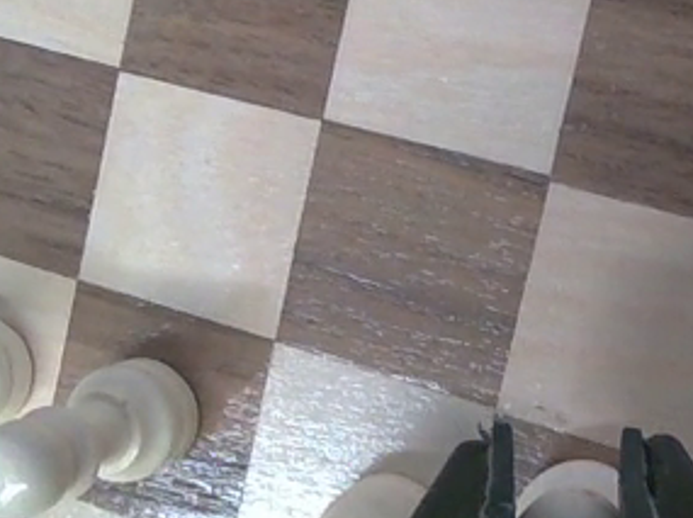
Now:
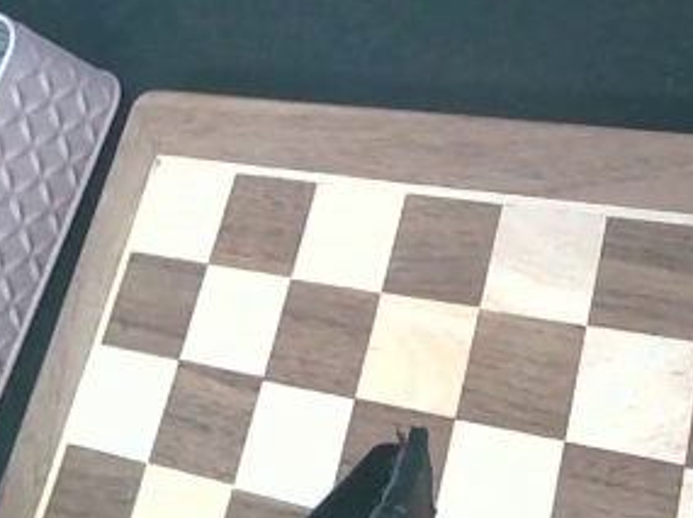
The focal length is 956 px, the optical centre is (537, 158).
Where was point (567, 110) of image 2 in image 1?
out of view
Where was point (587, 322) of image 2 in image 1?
out of view
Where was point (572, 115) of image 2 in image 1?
out of view
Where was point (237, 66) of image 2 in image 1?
out of view
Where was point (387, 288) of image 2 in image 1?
out of view
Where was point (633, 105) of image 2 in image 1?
out of view
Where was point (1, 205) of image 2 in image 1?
out of view
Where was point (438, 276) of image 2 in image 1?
out of view
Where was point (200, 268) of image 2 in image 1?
out of view
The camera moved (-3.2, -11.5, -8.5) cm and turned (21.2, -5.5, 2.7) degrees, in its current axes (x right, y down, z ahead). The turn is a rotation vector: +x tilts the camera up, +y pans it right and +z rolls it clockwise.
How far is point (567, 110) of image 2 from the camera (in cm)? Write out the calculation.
Same point in image 1: out of view, so can't triangulate
Depth ≈ 29.8 cm
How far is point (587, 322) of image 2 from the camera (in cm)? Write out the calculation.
Same point in image 1: out of view, so can't triangulate
Depth ≈ 24.7 cm
